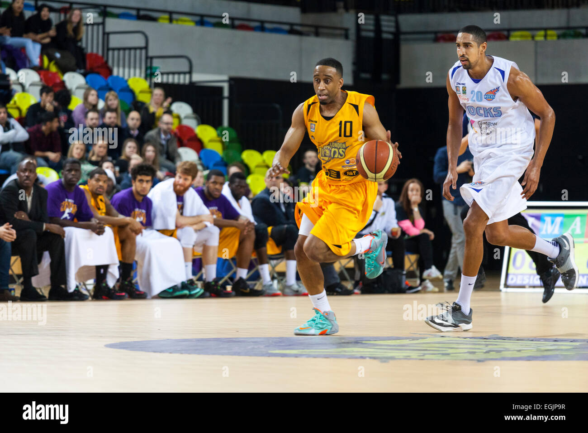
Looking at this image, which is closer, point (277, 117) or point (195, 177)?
point (195, 177)

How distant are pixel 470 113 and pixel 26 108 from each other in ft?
27.4

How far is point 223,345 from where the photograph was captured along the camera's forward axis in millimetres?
4184

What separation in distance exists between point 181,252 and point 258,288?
236cm

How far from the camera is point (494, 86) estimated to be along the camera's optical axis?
517cm

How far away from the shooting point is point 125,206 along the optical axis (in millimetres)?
8984

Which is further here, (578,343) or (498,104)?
(498,104)

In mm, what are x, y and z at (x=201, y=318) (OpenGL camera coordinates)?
(-735, -807, -6219)

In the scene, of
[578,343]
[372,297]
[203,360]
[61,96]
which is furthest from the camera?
[61,96]

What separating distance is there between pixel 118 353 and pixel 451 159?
2800 millimetres

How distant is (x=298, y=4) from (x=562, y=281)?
14628 mm

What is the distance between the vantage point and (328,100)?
4.99 metres

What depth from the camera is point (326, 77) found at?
4.95 meters

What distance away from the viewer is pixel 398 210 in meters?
10.9

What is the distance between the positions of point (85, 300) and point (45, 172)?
2.35 m

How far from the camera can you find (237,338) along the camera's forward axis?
4.62m

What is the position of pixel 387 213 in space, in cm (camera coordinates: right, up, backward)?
(124, 4, -1041)

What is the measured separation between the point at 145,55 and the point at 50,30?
6.42 feet

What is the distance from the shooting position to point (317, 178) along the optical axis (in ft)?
17.3

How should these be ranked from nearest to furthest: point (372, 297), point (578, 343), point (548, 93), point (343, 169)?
point (578, 343) → point (343, 169) → point (372, 297) → point (548, 93)

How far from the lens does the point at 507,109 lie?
5.22 metres

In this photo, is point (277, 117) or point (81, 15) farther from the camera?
point (277, 117)
